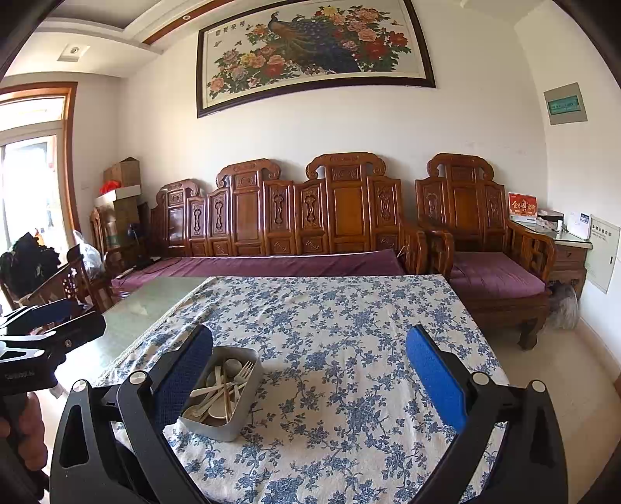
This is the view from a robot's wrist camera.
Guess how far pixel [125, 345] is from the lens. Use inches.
21.7

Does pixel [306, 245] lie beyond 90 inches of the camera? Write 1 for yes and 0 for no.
0

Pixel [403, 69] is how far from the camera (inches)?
44.9

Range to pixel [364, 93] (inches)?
50.7

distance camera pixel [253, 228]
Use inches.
65.2

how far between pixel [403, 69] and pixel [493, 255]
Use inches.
54.5

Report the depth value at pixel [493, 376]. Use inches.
13.9

